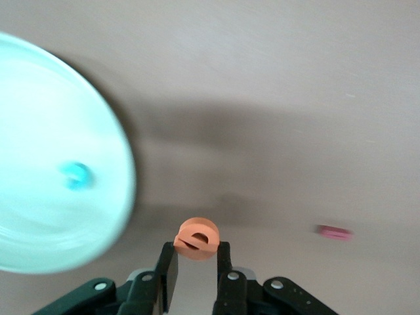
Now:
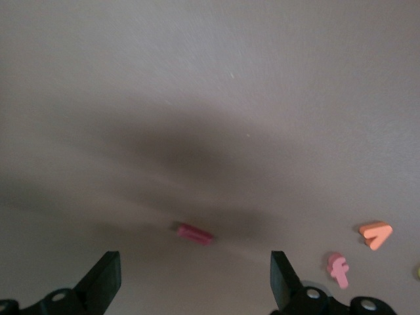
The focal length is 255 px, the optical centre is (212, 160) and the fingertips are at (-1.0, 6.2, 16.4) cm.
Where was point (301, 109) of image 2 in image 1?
out of view
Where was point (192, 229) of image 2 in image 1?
[333, 229]
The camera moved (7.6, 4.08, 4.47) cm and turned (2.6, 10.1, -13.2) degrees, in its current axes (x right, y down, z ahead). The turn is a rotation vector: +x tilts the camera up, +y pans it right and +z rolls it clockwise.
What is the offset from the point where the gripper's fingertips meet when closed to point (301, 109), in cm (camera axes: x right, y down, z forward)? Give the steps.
Same point in image 1: out of view, so can't triangulate
Depth ≈ 19.0 cm
Right of the camera = (x − centre x) × depth / focal length = (301 − 212) × 19.0 / 255 = 6.6 cm
Down from the camera = (y − centre y) × depth / focal length = (109 − 160) × 19.0 / 255 = -3.8 cm
From the fingertips = (right, down, depth) − fingertips = (6.6, -3.8, 19.0) − (-1.0, 6.2, 16.4) = (7.6, -10.0, 2.6) cm
Between the fingers? no
